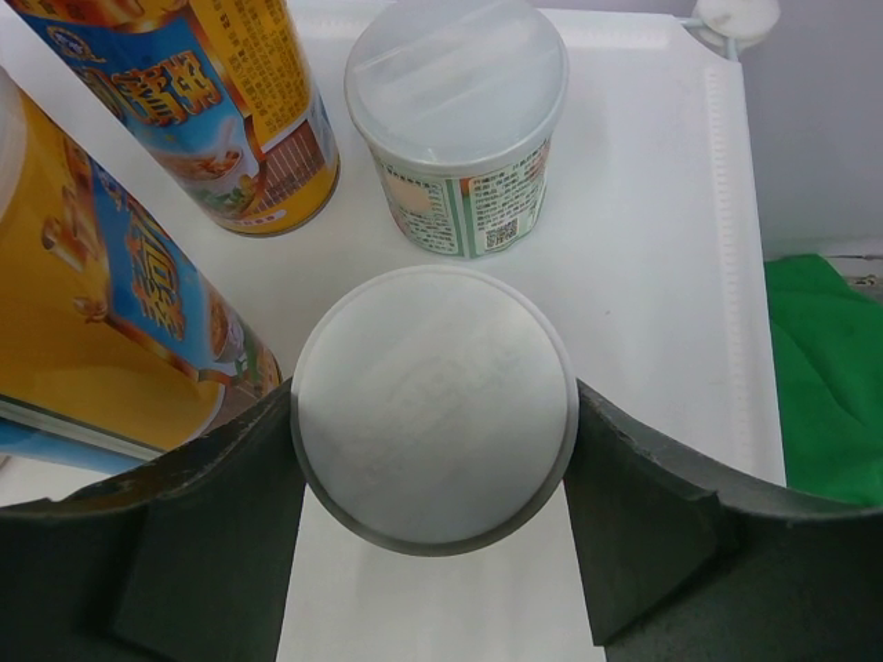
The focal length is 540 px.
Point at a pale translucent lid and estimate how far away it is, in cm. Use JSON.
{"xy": [458, 82], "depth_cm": 15.9}
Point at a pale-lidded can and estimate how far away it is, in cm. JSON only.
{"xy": [207, 79], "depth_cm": 14.9}
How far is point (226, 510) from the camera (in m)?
0.087
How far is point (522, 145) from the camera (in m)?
0.154
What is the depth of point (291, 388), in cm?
12.1
